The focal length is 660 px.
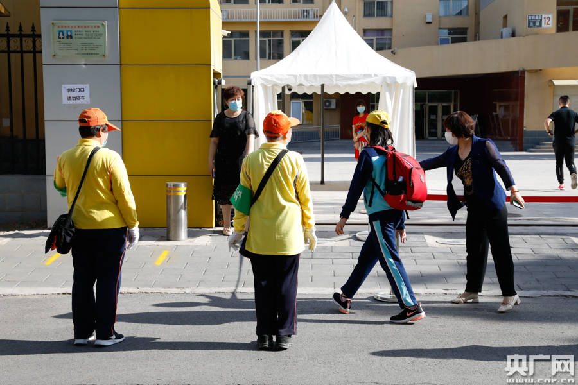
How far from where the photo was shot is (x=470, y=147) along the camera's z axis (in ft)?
18.6

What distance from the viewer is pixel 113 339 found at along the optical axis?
491 centimetres

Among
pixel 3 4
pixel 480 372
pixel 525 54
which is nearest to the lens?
pixel 480 372

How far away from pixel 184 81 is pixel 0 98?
3.72 m

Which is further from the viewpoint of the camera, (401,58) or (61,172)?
(401,58)

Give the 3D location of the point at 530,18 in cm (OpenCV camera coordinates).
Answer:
(1151, -830, 3127)

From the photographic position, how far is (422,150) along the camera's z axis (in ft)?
100

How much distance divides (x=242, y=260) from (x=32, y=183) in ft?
13.2

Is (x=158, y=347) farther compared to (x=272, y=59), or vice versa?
(x=272, y=59)

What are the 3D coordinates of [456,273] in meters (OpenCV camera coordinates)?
(1.79, 0.86, 7.04)

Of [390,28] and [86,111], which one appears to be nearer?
[86,111]

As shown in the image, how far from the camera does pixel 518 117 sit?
30.7 metres

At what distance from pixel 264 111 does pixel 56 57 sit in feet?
14.4

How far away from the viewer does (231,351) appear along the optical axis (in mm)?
4758

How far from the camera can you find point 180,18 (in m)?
9.15

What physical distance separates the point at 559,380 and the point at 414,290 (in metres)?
2.29

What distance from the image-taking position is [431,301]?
6.09 metres

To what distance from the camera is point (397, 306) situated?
5.95 m

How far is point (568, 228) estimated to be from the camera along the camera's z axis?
9.21 m

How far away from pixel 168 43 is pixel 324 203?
431 cm

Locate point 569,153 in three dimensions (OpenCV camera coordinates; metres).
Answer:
(5.79, -0.80, 13.55)

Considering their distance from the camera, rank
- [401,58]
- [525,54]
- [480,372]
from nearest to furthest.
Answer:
[480,372] < [525,54] < [401,58]

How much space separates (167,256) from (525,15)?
92.8 feet
